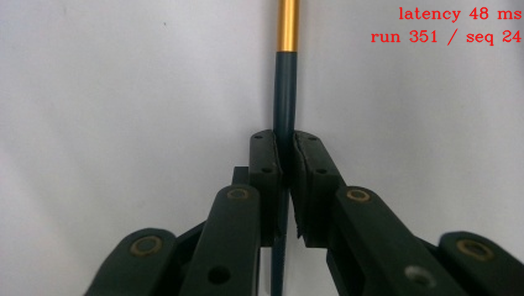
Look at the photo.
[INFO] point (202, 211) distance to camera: 4.6 inches
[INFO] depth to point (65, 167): 4.3 inches
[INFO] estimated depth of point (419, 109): 4.2 inches
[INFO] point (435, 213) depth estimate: 4.6 inches
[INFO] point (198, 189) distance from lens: 4.5 inches
